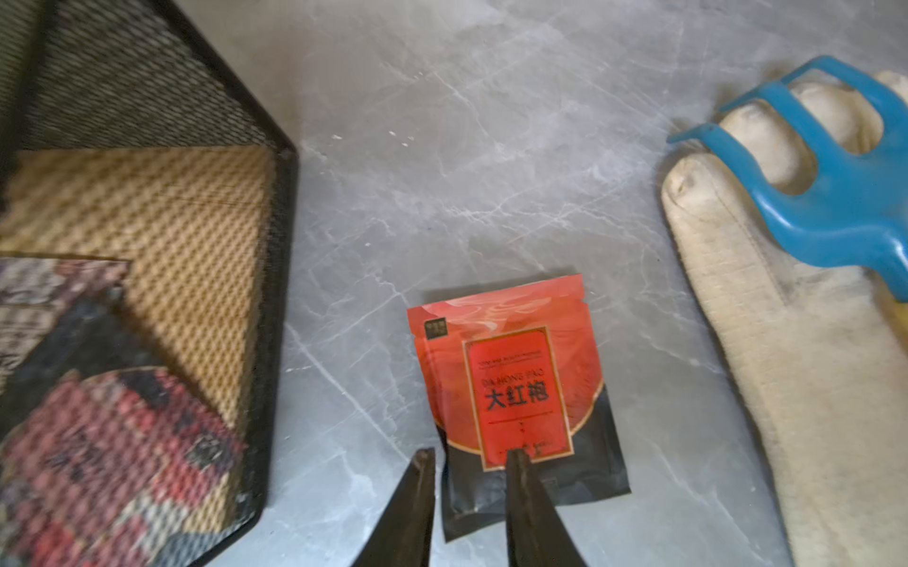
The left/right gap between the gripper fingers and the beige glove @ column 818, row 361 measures 0.15 metres right.
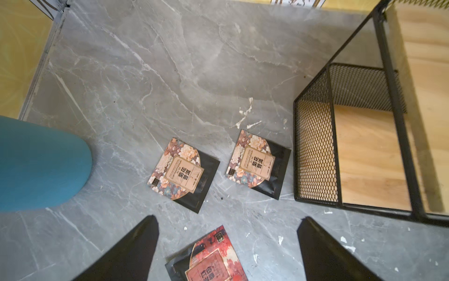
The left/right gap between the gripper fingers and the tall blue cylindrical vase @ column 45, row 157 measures 0.20 metres left.
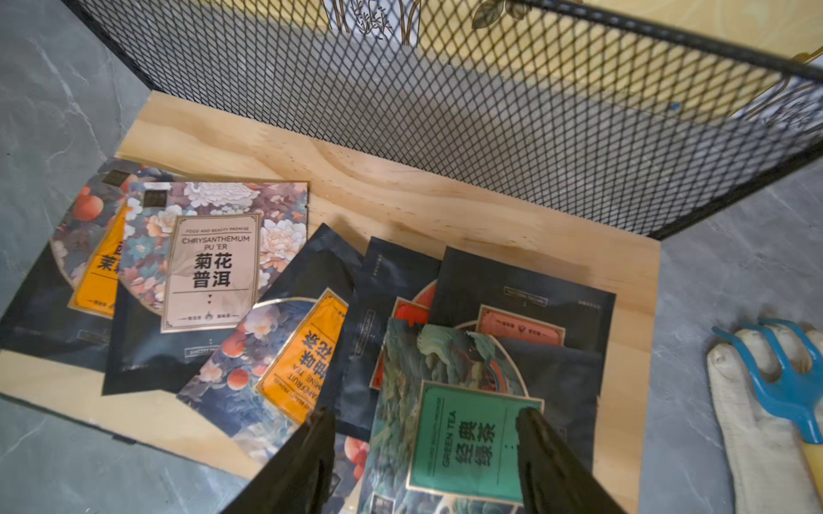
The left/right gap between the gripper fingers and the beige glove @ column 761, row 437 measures 0.33 metres right.
